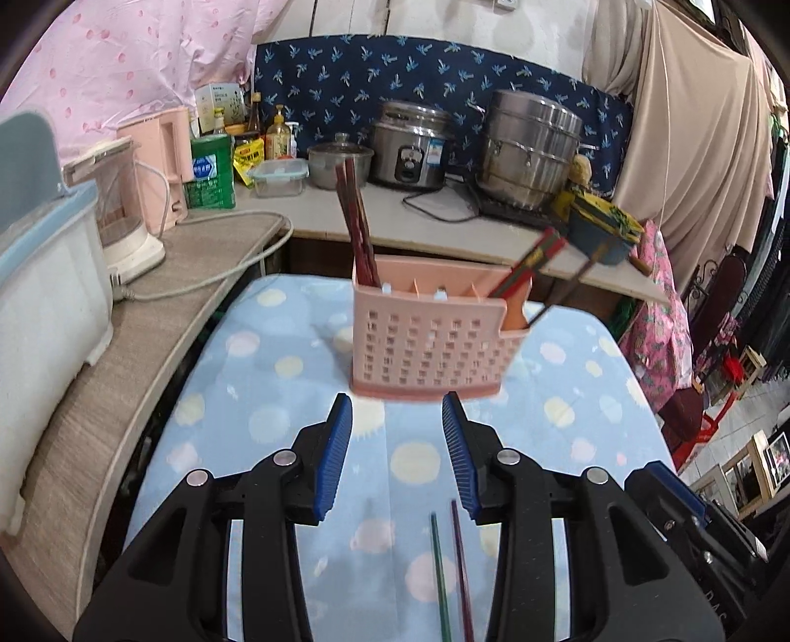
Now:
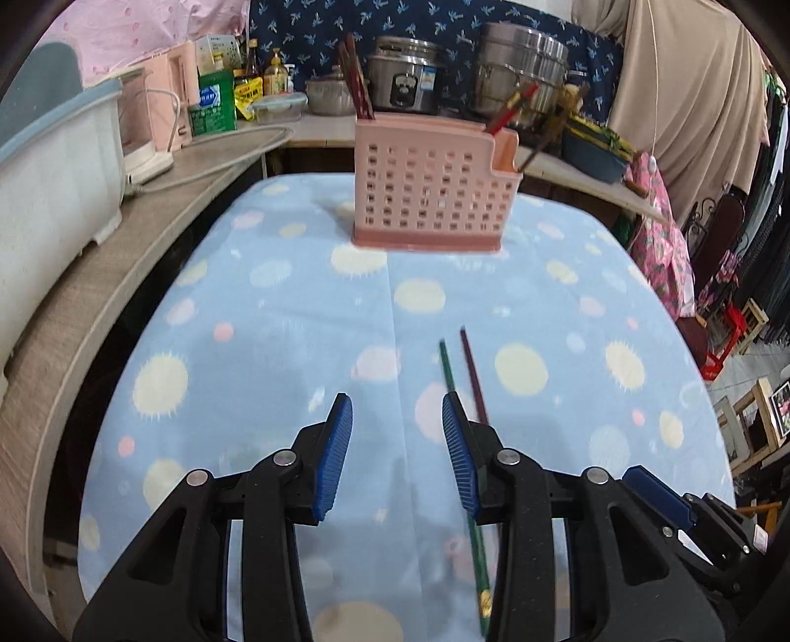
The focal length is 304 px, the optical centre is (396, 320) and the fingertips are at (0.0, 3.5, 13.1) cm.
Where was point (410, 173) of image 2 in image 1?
[412, 339]
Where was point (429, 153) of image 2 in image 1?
[433, 321]
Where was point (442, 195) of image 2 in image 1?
[445, 357]
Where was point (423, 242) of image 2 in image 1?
[423, 394]
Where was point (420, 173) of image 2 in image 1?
[423, 339]
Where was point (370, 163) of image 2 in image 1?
[369, 327]
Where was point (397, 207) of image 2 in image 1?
[397, 366]
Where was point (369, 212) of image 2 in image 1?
[367, 368]
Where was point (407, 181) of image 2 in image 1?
[408, 346]
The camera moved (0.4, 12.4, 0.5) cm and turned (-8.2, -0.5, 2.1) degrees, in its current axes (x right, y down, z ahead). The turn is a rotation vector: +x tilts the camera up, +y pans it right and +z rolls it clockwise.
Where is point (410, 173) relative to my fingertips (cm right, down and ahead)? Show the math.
Same point in image 1: (412, 339)
Lens distortion: too large to triangulate
Depth ≈ 28.0 cm
Right of the camera ≈ 1.5 cm
Down from the camera ≈ -14.7 cm
From the fingertips = (right, down, depth) - fingertips = (1.5, -14.7, 28.0) - (0.0, 3.5, 13.1) = (1.5, -18.2, 14.9) cm
Between the fingers? no
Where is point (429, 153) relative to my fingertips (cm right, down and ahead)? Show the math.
Same point in image 1: (433, 321)
Lens distortion: too large to triangulate
Depth ≈ 26.3 cm
Right of the camera ≈ 3.2 cm
Down from the camera ≈ -16.2 cm
From the fingertips = (right, down, depth) - fingertips = (3.2, -16.2, 26.3) - (0.0, 3.5, 13.1) = (3.2, -19.7, 13.2) cm
Between the fingers? no
